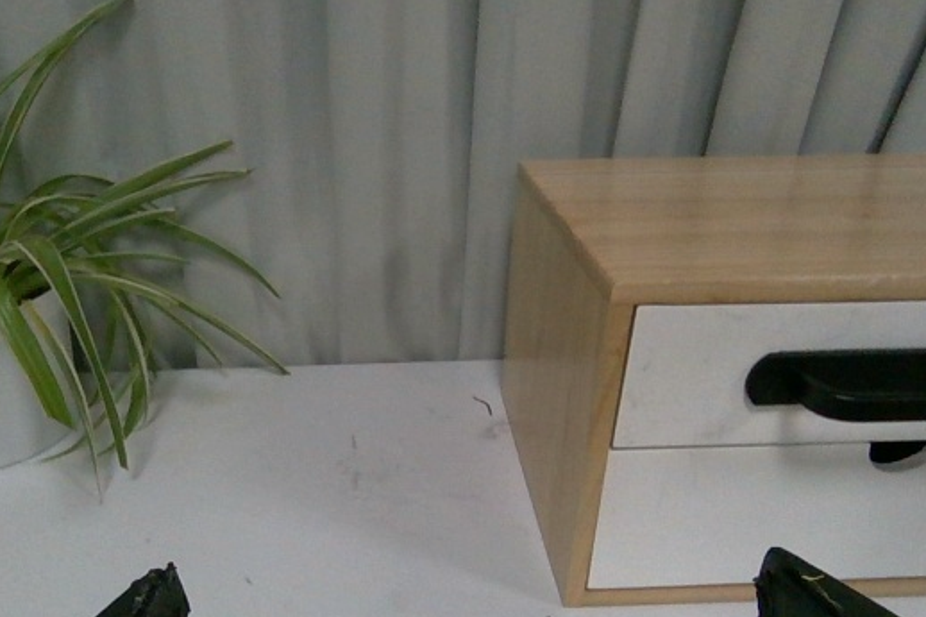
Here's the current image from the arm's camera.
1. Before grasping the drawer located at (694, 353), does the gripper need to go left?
No.
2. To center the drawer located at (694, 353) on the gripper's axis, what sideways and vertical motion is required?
Right 13.8 cm, then down 7.8 cm.
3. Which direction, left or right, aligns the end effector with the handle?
Right.
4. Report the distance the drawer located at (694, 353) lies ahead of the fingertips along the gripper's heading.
22.9 cm.
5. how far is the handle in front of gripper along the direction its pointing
21.3 cm.
